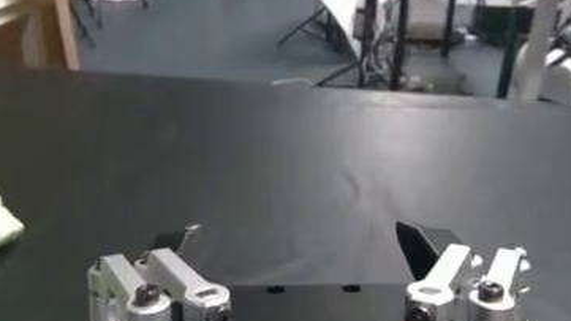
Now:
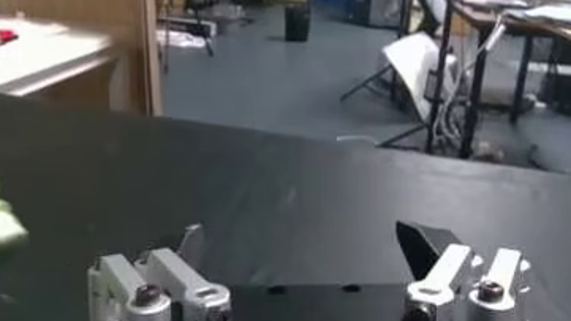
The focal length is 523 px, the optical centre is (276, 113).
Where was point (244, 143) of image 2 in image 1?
[132, 87]
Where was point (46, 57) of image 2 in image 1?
out of view
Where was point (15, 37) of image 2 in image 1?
out of view
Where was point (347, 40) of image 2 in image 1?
out of view
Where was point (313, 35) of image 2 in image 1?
out of view
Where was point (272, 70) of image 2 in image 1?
[209, 19]
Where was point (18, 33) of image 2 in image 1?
out of view
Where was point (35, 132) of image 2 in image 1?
out of view
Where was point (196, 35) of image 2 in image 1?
out of view
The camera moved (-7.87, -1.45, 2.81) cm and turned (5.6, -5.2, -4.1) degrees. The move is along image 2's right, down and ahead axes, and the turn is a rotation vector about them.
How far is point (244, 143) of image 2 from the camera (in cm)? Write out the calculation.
Same point in image 1: (132, 87)
Lens distortion: small
Without the rotation = (132, 87) rotated by (-5.6, 5.2, 4.1) degrees = (182, 130)
Parallax in x = 182 - 244 = -62 px
Pixels from centre = 182 - 276 = -94 px
Depth = (focal length * move right - pixels from centre * move ahead) / parallax = (523 * (-7.87) - (-94) * 2.81) / (-62) = (-4116.01 - (-264.14)) / (-62) = -3851.87 / (-62) = 62.1 cm
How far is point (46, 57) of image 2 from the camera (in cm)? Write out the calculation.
Same point in image 1: out of view, so can't triangulate
Depth by eye: about 102.6 cm
